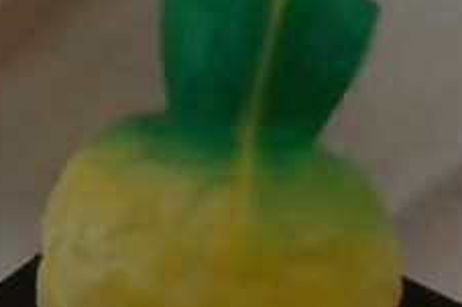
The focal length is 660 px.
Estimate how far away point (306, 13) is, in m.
0.07
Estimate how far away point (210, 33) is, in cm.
7.2
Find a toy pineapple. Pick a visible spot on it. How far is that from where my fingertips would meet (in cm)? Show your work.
Where the fingertips would meet: pixel (197, 287), depth: about 11.0 cm
Toy pineapple: pixel (220, 275), depth: about 6.9 cm
Forward = object depth - fingertip depth = 6.9 - 11.0 = -4.1 cm
Right of the fingertips: about -0.1 cm
Down from the fingertips: about -0.8 cm
Total distance = sqrt(forward^2 + right^2 + down^2) = sqrt((-4.1)^2 + (-0.1)^2 + (-0.8)^2) = 4.2 cm
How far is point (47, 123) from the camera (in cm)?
11.0
